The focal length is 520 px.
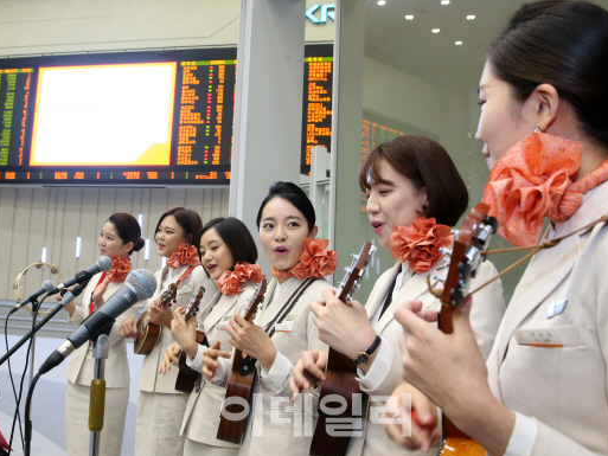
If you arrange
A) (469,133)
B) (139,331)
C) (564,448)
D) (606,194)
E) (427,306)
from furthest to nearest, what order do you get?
(139,331) > (469,133) > (427,306) > (606,194) > (564,448)

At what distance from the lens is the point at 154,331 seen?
324cm

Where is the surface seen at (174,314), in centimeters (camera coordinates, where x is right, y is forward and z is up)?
(-61, 249, -41)

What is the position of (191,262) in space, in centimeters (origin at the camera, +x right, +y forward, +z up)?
(-78, 362, -24)

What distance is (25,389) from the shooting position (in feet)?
21.1

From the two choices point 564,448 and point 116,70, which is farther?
point 116,70

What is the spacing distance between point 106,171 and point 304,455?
6.97m

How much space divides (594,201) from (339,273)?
8.57 ft

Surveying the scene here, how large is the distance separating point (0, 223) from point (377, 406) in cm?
1105

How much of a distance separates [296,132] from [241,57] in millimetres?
676

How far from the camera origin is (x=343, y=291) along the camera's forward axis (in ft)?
4.58

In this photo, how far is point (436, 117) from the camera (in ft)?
9.35

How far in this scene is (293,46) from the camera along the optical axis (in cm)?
388

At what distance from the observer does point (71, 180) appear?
802 cm

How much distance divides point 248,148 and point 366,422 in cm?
244

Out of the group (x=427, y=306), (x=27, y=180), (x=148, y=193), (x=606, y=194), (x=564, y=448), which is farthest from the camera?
(x=148, y=193)

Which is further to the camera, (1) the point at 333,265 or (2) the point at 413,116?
(2) the point at 413,116

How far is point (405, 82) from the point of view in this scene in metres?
3.05

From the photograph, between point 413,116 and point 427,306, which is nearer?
point 427,306

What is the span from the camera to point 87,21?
9882mm

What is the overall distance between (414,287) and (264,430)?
82cm

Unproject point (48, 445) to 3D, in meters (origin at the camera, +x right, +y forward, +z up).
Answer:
(-2.11, 4.37, -1.80)

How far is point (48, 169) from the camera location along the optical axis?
8209 mm
